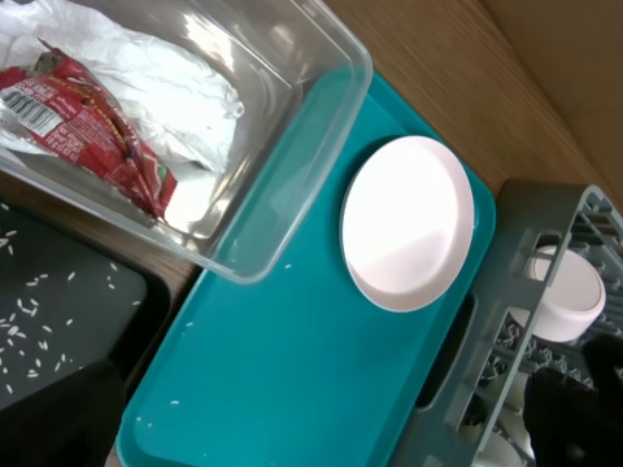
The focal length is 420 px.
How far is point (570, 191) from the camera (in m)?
0.487
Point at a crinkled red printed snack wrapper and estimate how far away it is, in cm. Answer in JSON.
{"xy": [46, 101], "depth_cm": 24.0}
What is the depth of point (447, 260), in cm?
49.6
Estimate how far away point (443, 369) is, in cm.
49.5
